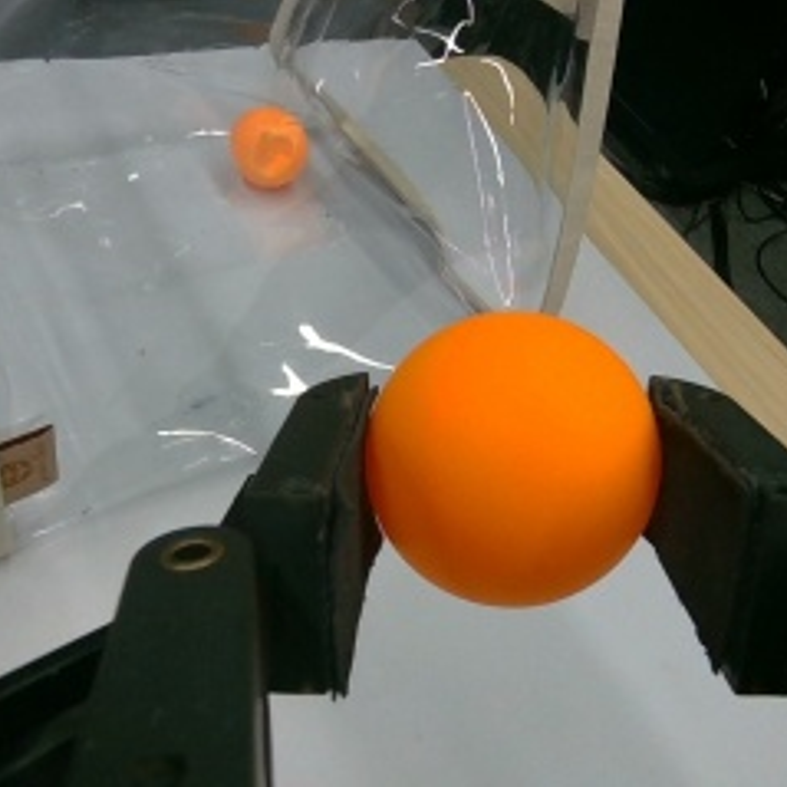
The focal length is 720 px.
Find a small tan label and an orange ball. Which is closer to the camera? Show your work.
Small tan label: pixel (27, 459), depth ≈ 21.8 cm
Orange ball: pixel (268, 143), depth ≈ 36.8 cm
Compare the depths: 21.8 < 36.8
Answer: small tan label
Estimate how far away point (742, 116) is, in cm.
156.7
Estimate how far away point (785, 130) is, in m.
1.684
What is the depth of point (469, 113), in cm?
46.7
